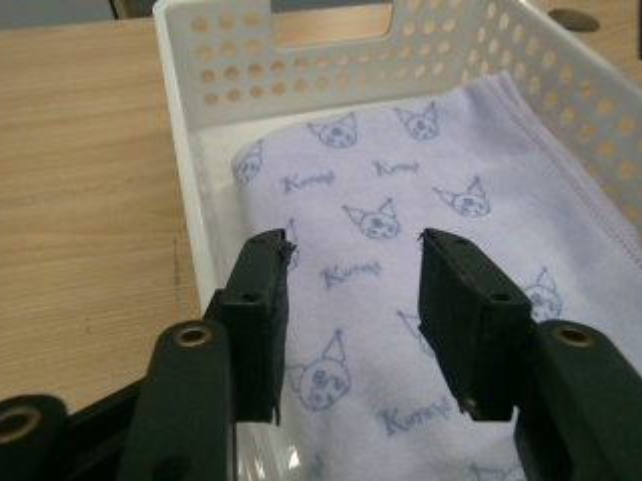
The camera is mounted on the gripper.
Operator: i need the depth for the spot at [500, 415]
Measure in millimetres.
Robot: 80 millimetres
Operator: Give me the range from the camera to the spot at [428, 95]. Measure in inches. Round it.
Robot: 13 inches
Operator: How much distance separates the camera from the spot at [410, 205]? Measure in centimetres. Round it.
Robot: 22 centimetres
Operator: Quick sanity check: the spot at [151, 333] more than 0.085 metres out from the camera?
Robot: yes
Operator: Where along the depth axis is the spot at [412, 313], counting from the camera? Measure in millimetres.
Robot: 181 millimetres
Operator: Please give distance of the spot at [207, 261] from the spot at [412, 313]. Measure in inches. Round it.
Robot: 4 inches
